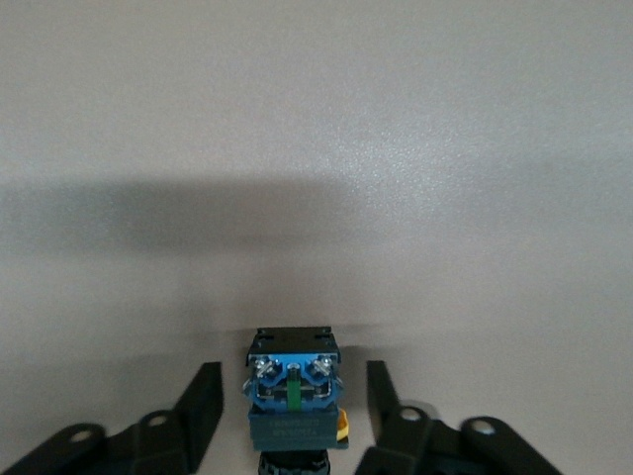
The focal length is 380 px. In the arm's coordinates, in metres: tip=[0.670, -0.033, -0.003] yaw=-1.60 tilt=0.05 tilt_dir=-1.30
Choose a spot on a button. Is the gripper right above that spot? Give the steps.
Button: pixel (294, 397)
Going straight down, the gripper lands at: (293, 378)
Error right in the picture ~ 0.001 m
Error up in the picture ~ 0.005 m (measured parallel to the ground, though from here the point appears below the landing spot)
Picture right, in the arm's axes = (cos(yaw), sin(yaw)) = (cos(-1.60), sin(-1.60)) = (-0.029, -1.000)
Picture up, in the arm's axes = (-sin(yaw), cos(yaw)) = (1.000, -0.029)
Move = error right * picture right + error up * picture up = 0.001 * (-0.029, -1.000) + 0.005 * (1.000, -0.029) = (0.005, -0.001) m
New position = tip + move = (0.670, -0.033) + (0.005, -0.001) = (0.675, -0.034) m
Distance to move = sqrt(0.005**2 + (-0.001)**2) = 0.005 m
Lined up (within 0.02 m)? 0.005 < 0.02, so yes
